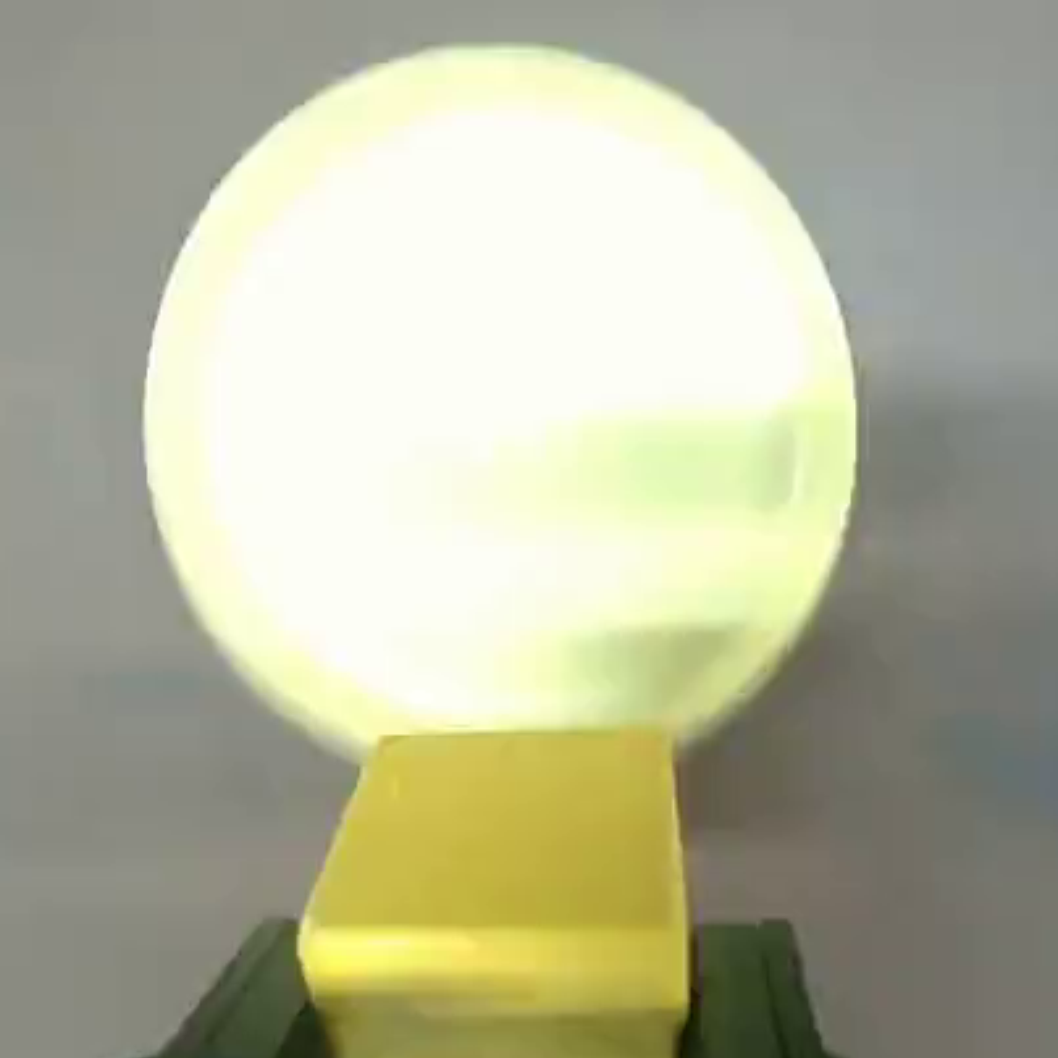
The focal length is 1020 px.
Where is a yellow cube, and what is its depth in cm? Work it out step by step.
Pixel: (500, 935)
Edges: (303, 967), (692, 958)
Span in the image = √((692 - 303)² + (967 - 958)²) = 389 px
Real span ≈ 4.5 cm
Distance = focal length × real span / span in the image = 1020 × 4.5 / 389 = 11.8 cm
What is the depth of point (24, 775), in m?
0.32
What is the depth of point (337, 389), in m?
0.27
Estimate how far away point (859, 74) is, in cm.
24.8
